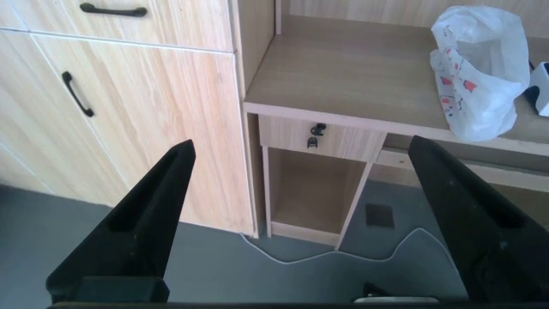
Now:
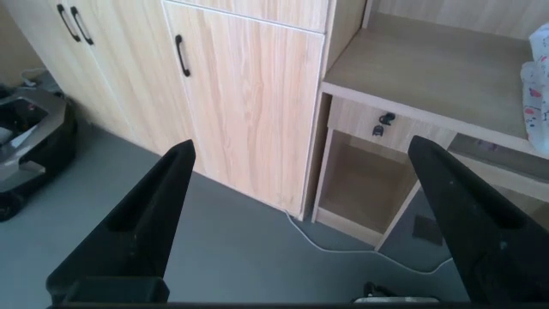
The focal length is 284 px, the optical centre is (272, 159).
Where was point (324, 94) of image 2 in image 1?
[249, 114]
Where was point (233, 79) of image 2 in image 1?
[146, 112]
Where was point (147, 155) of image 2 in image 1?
[71, 204]
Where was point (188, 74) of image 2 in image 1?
[91, 114]
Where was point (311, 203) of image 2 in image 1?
[263, 220]
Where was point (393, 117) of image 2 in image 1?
[324, 127]
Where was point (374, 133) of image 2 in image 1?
[309, 145]
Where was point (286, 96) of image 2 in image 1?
[209, 122]
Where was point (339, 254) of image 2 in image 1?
[301, 263]
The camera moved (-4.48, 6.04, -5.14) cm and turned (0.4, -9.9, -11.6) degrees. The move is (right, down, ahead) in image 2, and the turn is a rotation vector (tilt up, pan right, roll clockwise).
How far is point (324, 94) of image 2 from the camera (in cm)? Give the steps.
Same point in image 1: (249, 114)
Lens distortion: small
Corrected for the turn = (249, 114) rotated by (-0.4, 9.9, 11.6) degrees = (307, 117)
Shift in y = 117 - 94 = 23 px
Pixels from centre = 117 - 159 = -42 px
Depth = (focal length * move down - pixels from centre * move ahead) / shift = (284 * 6.04 - (-42) * (-5.14)) / 23 = (1715.36 - 215.88) / 23 = 1499.48 / 23 = 65.2 cm
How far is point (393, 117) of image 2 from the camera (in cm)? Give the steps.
Same point in image 1: (324, 127)
Lens distortion: small
Corrected for the turn = (324, 127) rotated by (-0.4, 9.9, 11.6) degrees = (382, 144)
Shift in y = 144 - 117 = 27 px
Pixels from centre = 144 - 159 = -15 px
Depth = (focal length * move down - pixels from centre * move ahead) / shift = (284 * 6.04 - (-15) * (-5.14)) / 27 = (1715.36 - 77.1) / 27 = 1638.26 / 27 = 60.7 cm
